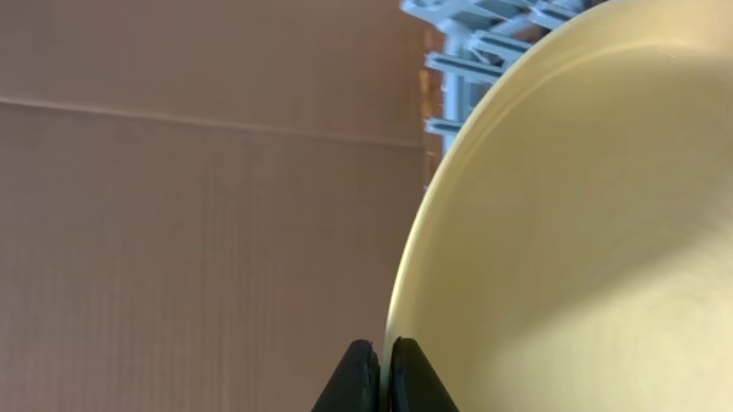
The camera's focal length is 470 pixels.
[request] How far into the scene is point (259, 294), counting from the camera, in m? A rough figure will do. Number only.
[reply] 0.42
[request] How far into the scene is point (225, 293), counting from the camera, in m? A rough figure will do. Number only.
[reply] 0.41
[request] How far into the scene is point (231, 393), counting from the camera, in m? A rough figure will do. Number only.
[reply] 0.40
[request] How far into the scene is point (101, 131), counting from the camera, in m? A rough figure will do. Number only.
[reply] 0.37
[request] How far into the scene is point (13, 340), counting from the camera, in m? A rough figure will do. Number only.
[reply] 0.33
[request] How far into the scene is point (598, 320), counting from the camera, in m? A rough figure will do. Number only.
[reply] 0.11
